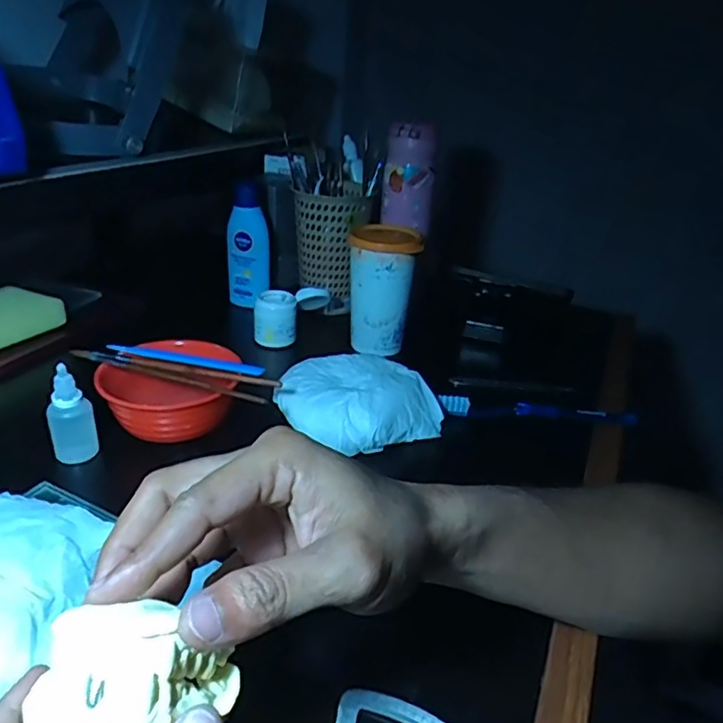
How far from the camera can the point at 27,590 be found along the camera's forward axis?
314mm

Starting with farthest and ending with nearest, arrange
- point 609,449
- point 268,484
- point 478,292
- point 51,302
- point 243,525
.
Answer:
point 478,292, point 51,302, point 609,449, point 243,525, point 268,484

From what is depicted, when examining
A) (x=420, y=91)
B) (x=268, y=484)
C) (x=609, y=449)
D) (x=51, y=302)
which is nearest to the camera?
(x=268, y=484)

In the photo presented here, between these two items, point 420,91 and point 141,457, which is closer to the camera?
point 141,457

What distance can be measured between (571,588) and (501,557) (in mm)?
48

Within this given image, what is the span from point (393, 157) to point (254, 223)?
0.173m

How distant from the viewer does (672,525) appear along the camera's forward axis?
0.324m

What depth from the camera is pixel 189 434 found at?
0.457m

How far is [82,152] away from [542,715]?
56.5cm

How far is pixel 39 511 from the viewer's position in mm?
373

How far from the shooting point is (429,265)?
76.1 centimetres

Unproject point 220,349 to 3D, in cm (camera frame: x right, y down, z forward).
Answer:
(-11.8, -1.0, 50.2)

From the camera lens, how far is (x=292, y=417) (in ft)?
1.588

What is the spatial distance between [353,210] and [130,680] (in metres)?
0.556

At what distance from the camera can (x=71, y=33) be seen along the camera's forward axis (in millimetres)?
633

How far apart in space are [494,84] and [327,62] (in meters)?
0.389

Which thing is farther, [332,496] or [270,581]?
[332,496]

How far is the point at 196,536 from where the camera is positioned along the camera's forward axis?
8.87 inches

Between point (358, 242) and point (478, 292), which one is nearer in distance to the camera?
point (358, 242)

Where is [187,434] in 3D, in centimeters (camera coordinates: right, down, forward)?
(-13.3, 5.6, 45.7)

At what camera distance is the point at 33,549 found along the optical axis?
13.45 inches

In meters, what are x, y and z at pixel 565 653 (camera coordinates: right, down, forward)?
(0.111, 0.158, 0.324)

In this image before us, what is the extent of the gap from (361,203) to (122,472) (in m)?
0.382
